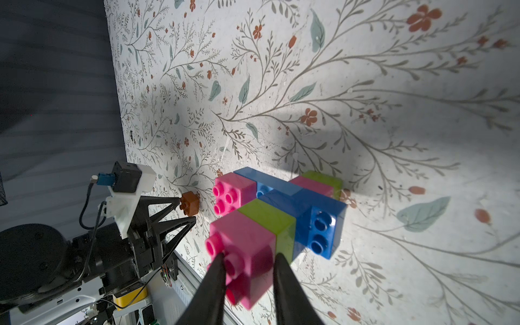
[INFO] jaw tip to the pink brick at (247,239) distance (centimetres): 1.6
